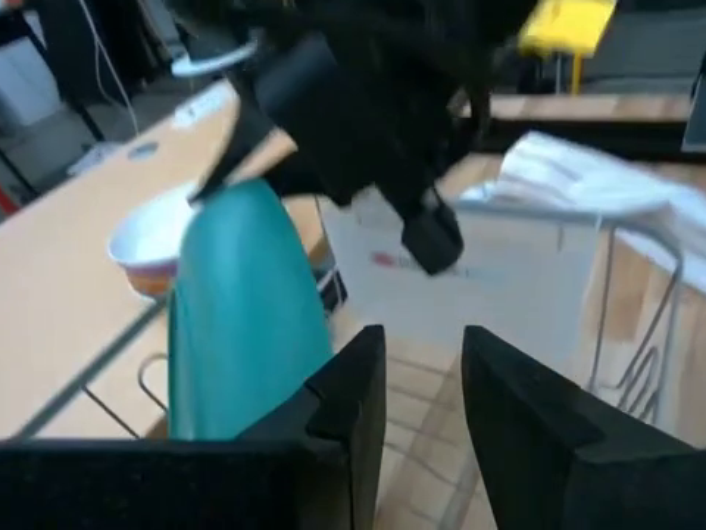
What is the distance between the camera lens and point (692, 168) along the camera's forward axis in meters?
0.525

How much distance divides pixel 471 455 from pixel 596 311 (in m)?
0.177

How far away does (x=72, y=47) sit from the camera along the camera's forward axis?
3.203 metres

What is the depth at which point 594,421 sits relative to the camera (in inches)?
2.43

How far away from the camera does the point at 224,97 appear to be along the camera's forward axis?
48.03 inches

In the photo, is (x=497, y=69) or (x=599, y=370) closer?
(x=497, y=69)

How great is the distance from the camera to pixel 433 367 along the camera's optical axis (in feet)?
1.364

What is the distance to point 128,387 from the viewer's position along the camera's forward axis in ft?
1.632

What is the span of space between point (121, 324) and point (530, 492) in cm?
60.5

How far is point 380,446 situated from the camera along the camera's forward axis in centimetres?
9.2

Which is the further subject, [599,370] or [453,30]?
[599,370]

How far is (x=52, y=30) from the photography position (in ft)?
10.116

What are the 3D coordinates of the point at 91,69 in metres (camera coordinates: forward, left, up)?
(3.345, 1.811, 1.353)

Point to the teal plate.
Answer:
(239, 324)

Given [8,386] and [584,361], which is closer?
[584,361]

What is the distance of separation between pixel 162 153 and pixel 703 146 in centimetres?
94.9

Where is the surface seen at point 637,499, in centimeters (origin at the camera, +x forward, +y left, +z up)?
(4.3, -2.7, -2.2)

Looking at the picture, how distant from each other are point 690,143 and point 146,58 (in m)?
4.216
